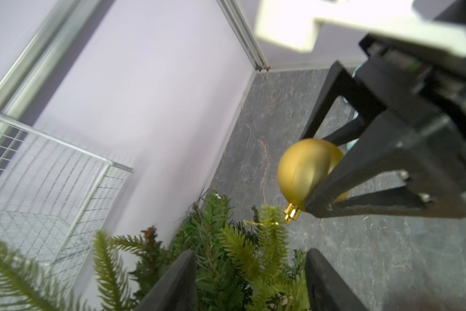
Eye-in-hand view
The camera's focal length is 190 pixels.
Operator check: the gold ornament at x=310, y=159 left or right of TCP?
Right.
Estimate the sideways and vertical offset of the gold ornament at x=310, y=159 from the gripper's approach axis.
Right: 4.4 cm, up: 2.6 cm.
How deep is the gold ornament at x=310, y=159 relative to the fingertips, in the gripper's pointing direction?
5.3 cm.
